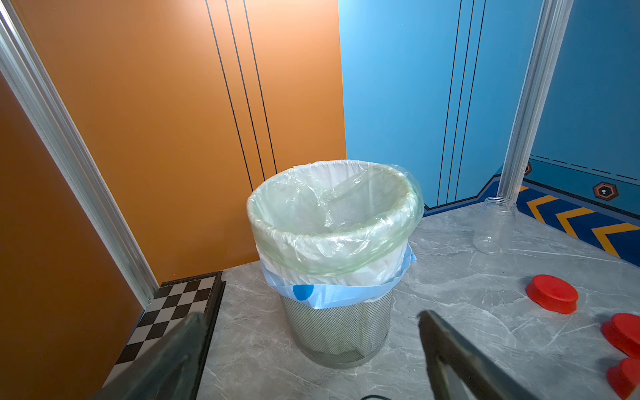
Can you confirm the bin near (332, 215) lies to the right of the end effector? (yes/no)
Yes.
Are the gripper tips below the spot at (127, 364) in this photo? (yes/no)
No.
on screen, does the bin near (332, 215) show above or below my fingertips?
Above.
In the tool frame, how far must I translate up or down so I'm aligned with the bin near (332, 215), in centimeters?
17.2 cm down.
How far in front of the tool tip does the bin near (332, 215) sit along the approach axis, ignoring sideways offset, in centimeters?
~36.4 cm.
